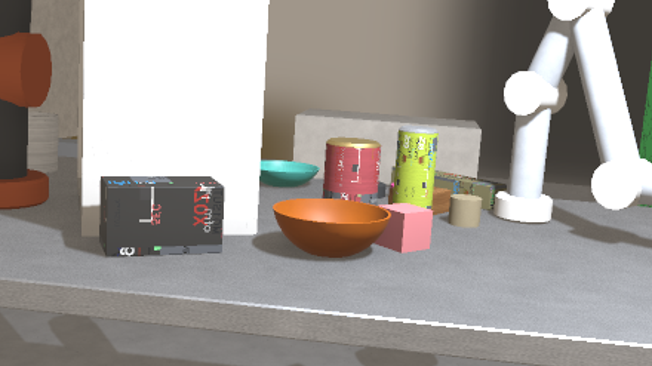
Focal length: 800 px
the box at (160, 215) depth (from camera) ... 85 cm.
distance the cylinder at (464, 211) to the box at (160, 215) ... 44 cm.
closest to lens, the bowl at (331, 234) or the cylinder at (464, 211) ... The bowl.
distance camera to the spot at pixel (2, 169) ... 103 cm.
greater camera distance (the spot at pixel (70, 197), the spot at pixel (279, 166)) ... The spot at pixel (279, 166).
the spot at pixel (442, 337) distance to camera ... 70 cm.
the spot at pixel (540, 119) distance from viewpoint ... 113 cm.
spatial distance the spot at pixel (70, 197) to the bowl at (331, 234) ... 45 cm.
